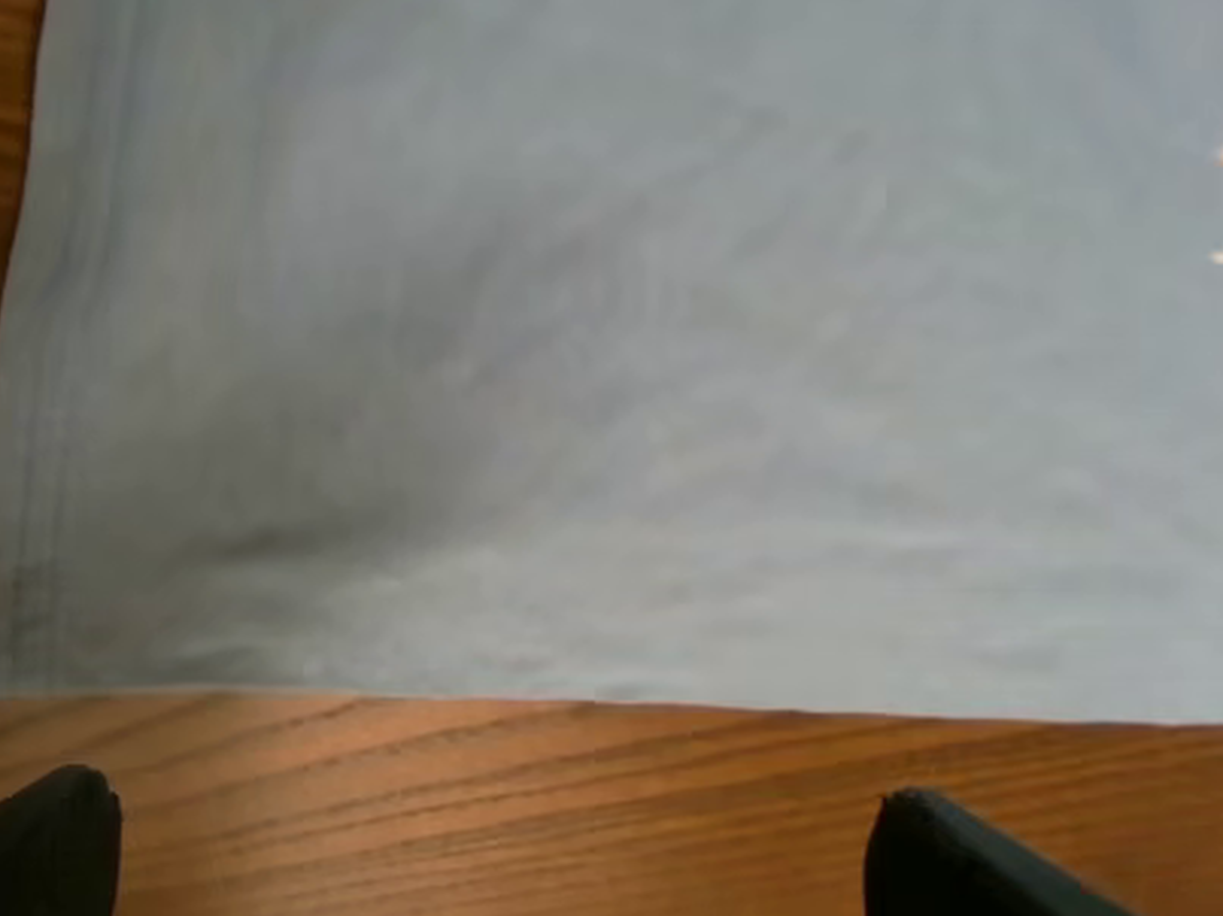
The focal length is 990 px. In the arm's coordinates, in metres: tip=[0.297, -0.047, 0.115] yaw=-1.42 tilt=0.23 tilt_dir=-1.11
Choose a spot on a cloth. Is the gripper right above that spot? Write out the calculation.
Cloth: at (735, 313)
Spot straight below the gripper: (371, 416)
Offset right in the image ≈ 0.080 m
Offset up in the image ≈ 0.018 m
Image right, in the arm's axes = (cos(yaw), sin(yaw)) = (cos(-1.42), sin(-1.42)) = (0.150, -0.989)
Image up, in the arm's axes = (-sin(yaw), cos(yaw)) = (0.989, 0.150)
Move = offset right · image right + offset up · image up = 0.080 · (0.150, -0.989) + 0.018 · (0.989, 0.150) = (0.030, -0.076) m
Goal = tip + move = (0.297, -0.047) + (0.030, -0.076) = (0.327, -0.123) m
Length of the move = √(0.030² + (-0.076)²) = 0.082 m
Lined up (within 0.02 m)? 0.082 ≥ 0.02, so no
